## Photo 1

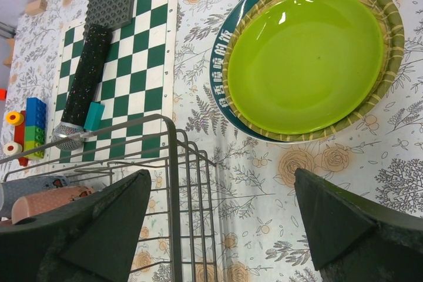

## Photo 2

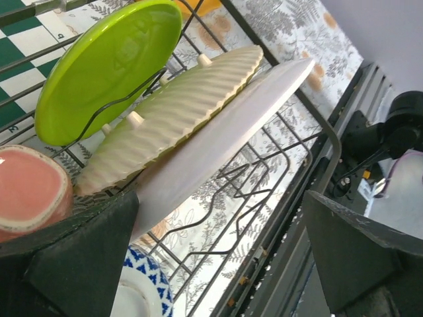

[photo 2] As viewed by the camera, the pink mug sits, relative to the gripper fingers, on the left.
